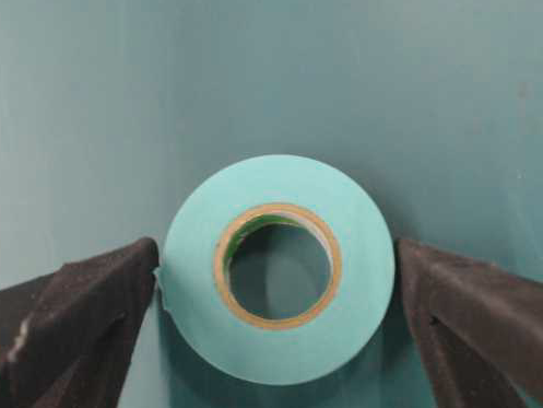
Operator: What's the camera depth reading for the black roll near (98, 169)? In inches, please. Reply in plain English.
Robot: There isn't a black roll in this view.
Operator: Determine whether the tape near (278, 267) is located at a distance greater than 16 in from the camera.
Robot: No
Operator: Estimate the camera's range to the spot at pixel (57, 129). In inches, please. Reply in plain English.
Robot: Close to 7.4 in.
